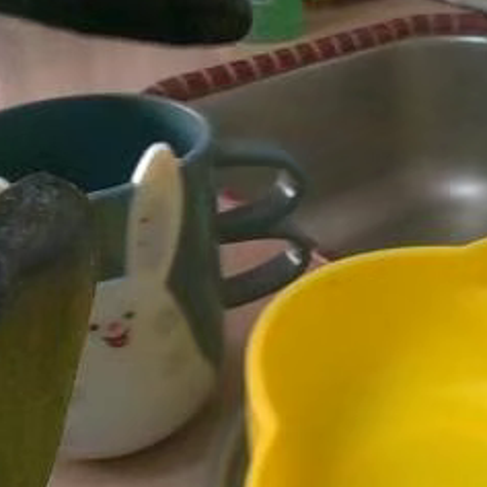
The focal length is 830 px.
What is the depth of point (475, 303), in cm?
24.1
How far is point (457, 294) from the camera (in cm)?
24.0
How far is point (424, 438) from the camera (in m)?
0.224
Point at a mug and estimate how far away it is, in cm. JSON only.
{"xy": [142, 387], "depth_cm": 23.0}
